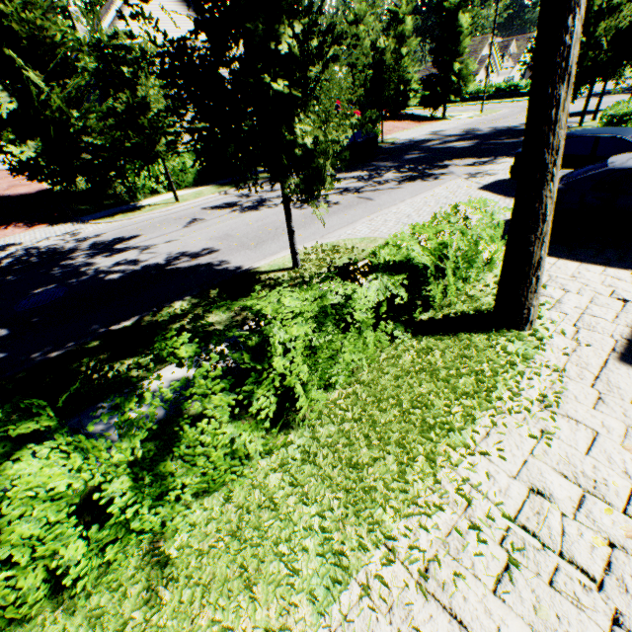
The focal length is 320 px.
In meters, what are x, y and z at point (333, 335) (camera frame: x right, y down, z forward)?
(0.22, 0.25, 4.02)

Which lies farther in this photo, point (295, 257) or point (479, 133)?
point (479, 133)

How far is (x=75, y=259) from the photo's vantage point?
10359 mm

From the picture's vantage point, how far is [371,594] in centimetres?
254

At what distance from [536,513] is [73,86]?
20241mm

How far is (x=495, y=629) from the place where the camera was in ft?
7.77

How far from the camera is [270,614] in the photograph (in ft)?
8.52

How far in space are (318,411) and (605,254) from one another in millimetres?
7017

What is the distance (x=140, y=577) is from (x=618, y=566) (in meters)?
4.09

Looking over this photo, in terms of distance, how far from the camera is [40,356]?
19.9ft

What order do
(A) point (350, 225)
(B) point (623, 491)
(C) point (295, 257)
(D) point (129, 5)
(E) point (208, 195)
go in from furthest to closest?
1. (E) point (208, 195)
2. (A) point (350, 225)
3. (C) point (295, 257)
4. (D) point (129, 5)
5. (B) point (623, 491)

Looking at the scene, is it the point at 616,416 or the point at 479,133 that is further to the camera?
the point at 479,133

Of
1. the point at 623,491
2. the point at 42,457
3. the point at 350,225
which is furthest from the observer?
the point at 350,225

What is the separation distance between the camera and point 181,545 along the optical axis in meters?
3.04

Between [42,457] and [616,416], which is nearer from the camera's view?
[42,457]

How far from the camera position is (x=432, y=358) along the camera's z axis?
184 inches

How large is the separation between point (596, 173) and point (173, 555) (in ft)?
31.1

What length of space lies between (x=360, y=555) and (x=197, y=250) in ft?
29.6

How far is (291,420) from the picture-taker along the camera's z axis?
161 inches

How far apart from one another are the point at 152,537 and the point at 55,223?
17030 mm

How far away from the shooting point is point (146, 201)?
1599 cm

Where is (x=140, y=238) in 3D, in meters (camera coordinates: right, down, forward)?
(-6.30, -2.78, 11.35)

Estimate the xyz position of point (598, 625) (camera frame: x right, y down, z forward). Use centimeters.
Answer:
(208, 228, 232)
